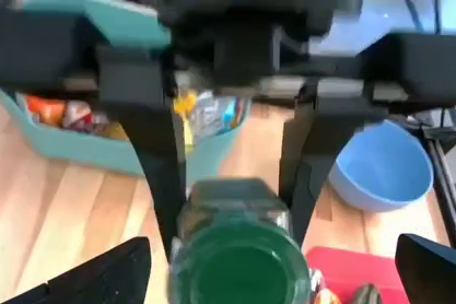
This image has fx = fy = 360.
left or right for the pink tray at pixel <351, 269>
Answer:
Right.
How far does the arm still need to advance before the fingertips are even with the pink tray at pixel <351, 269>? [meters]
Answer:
0.261 m.
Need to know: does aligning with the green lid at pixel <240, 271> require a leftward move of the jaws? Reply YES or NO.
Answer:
YES.
